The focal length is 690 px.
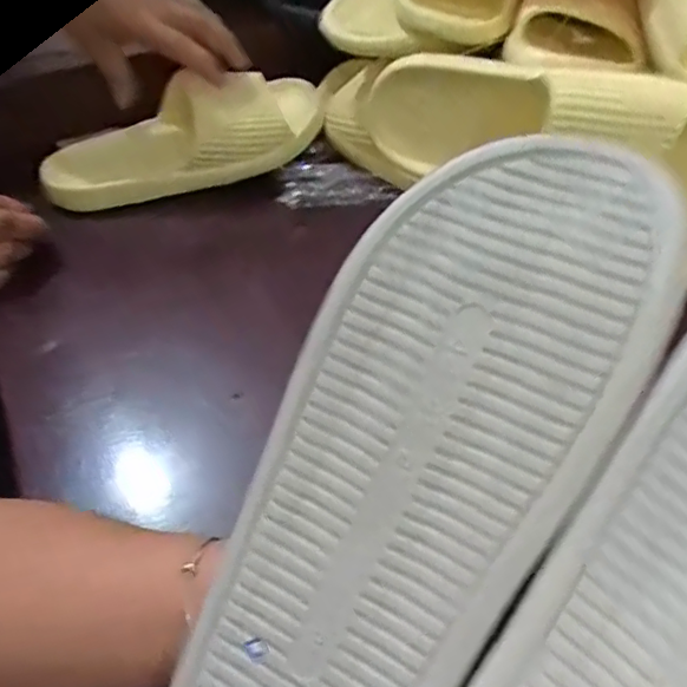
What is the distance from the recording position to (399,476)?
24.3 cm

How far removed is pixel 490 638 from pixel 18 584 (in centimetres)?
20.6

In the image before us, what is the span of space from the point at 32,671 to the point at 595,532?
0.234 m

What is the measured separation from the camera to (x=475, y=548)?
0.231 metres

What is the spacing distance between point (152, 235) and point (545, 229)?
1.433 ft

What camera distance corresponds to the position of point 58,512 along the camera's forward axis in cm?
33.1

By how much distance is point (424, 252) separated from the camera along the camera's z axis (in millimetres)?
250

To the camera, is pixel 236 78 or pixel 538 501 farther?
pixel 236 78

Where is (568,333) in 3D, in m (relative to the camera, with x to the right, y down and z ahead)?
(0.074, -0.003, 0.227)

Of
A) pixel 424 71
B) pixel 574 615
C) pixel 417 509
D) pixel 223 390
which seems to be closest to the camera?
pixel 574 615

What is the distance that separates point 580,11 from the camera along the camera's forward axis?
480 mm

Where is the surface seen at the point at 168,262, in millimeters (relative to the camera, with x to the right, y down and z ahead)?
(-153, -70, 602)

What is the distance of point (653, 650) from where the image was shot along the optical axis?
8.32 inches

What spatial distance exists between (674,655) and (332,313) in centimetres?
15.7

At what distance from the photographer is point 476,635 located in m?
0.228

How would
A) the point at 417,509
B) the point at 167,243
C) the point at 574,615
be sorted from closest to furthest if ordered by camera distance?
the point at 574,615, the point at 417,509, the point at 167,243

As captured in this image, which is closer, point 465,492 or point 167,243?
point 465,492

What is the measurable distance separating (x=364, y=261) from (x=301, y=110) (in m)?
0.450

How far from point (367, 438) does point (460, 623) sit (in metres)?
0.069

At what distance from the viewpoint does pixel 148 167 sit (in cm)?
62.6

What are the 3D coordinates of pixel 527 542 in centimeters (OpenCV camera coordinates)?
(6.0, 6.5, 22.7)

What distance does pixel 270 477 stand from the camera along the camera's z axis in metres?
0.259
